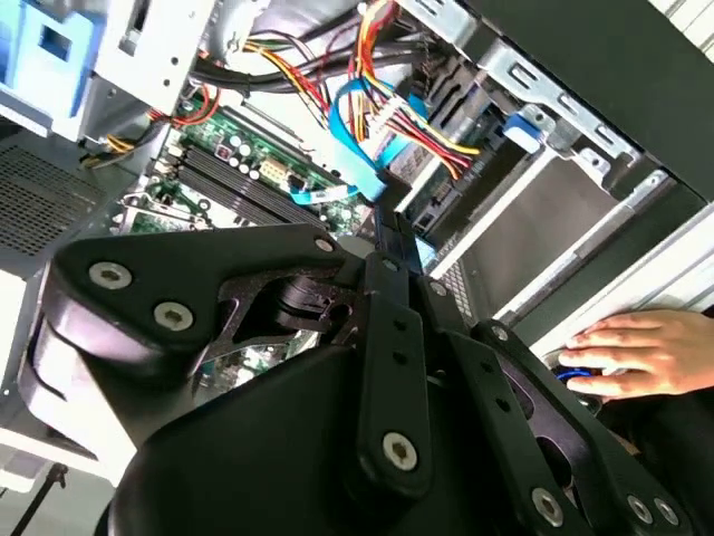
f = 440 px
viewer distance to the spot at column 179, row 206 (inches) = 15.0
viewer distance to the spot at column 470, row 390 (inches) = 3.4
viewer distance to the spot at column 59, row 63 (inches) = 6.8
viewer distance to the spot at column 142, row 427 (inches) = 2.6
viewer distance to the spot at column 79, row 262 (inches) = 2.8
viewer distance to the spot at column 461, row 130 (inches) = 8.0
